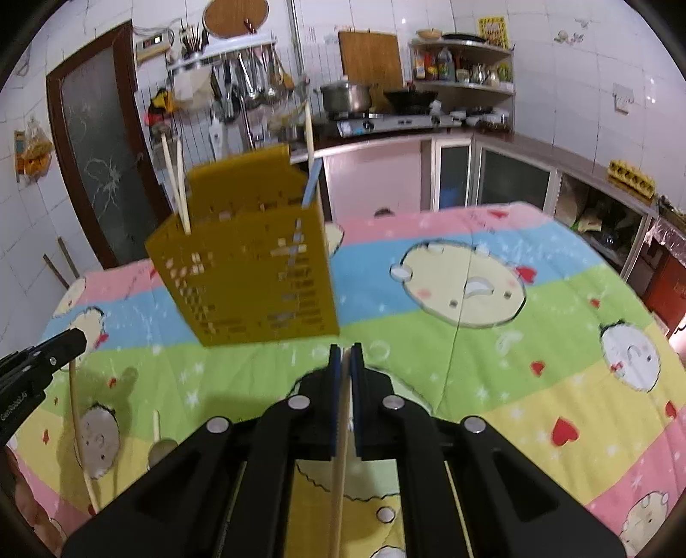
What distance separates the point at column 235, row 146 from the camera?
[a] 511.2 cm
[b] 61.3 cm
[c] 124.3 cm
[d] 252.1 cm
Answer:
c
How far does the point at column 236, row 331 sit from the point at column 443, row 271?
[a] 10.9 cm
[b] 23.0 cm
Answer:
b
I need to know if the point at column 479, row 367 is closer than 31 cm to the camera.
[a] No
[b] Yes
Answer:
b
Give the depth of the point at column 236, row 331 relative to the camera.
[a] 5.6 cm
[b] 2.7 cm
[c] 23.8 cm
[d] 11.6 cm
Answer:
c
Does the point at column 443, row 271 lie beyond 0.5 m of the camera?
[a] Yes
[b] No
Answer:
b
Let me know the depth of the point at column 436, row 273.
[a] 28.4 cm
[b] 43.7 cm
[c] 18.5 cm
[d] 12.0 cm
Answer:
a
